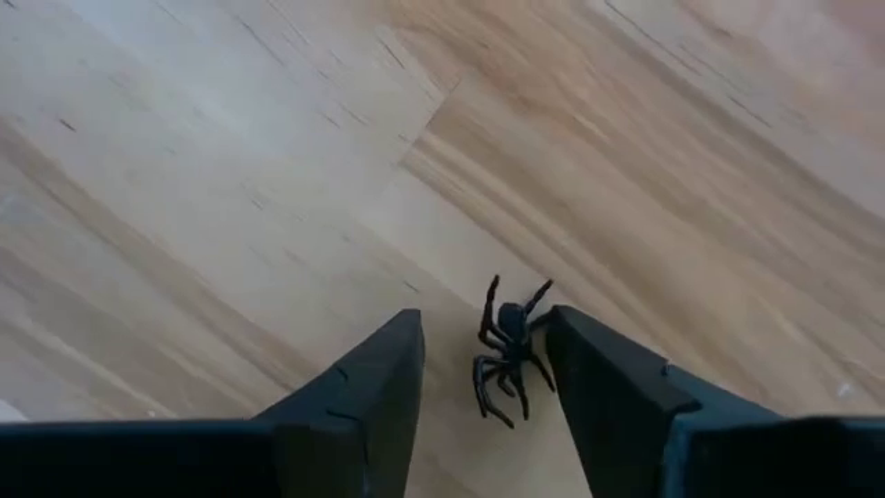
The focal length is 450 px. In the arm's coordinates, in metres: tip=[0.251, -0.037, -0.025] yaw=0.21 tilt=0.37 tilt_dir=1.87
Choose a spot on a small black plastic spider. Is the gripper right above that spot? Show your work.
Small black plastic spider: pixel (512, 331)
Where the gripper would land: (495, 325)
Gap right in the image ≈ 0.003 m
Gap up in the image ≈ 0.000 m
Image right, in the arm's axes = (cos(yaw), sin(yaw)) = (cos(0.21), sin(0.21)) = (0.978, 0.208)
Image up, in the arm's axes = (-sin(yaw), cos(yaw)) = (-0.208, 0.978)
Move = gap right * image right + gap up * image up = 0.003 * (0.978, 0.208) + 0.000 * (-0.208, 0.978) = (0.003, 0.001) m
Target = tip + move = (0.251, -0.037) + (0.003, 0.001) = (0.254, -0.036) m
Distance to move = sqrt(0.003^2 + 0.001^2) = 0.003 m
Lined up (within 0.02 m)? 0.003 < 0.02, so yes
